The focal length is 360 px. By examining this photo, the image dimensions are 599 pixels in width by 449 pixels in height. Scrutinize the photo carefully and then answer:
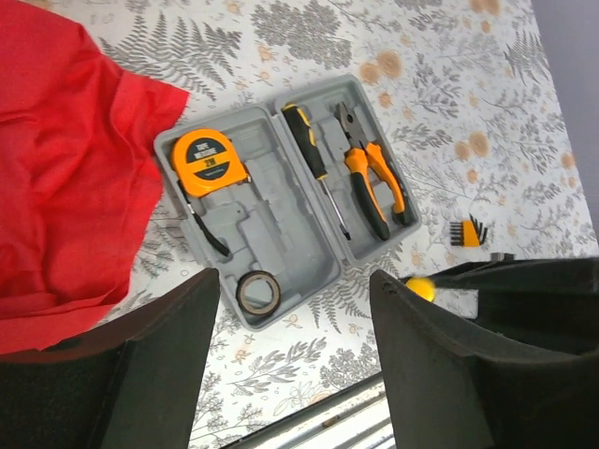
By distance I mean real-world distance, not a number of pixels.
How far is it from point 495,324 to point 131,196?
297mm

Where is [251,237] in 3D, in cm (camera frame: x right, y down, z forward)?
(-4.8, 0.7, 35.1)

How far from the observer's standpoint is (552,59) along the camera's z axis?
663 millimetres

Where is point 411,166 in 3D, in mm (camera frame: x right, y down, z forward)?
(143, -83, 474)

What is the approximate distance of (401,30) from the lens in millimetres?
500

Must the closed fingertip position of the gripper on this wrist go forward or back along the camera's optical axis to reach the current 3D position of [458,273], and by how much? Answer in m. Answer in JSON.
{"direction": "forward", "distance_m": 0.136}

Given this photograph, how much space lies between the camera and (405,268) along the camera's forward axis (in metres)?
0.45

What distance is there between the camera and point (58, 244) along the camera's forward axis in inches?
10.71

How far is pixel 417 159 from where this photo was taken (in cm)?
48.0

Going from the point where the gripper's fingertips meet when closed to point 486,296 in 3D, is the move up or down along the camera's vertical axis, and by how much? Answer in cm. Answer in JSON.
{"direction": "down", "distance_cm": 3.5}

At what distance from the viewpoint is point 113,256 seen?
11.40 inches

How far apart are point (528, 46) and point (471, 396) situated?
76.2cm

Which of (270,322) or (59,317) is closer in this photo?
(59,317)

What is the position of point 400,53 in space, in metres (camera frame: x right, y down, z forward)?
(0.134, -0.240, 0.493)

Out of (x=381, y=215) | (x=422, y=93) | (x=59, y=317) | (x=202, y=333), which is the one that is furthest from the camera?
(x=422, y=93)

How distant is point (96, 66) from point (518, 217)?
576 millimetres

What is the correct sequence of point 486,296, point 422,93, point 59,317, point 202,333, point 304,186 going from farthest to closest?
point 422,93, point 304,186, point 486,296, point 59,317, point 202,333

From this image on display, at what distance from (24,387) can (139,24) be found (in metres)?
0.39

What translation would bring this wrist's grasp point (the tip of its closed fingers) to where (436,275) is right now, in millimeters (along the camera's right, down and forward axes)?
(103, 15, 118)

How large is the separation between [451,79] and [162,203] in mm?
446

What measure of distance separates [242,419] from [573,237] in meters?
0.61

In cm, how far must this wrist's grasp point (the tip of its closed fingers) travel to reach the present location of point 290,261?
22.8

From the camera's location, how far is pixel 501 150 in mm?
558

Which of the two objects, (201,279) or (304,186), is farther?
(304,186)

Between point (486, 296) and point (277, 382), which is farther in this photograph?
point (277, 382)

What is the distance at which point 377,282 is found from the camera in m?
0.14

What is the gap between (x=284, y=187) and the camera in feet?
1.25
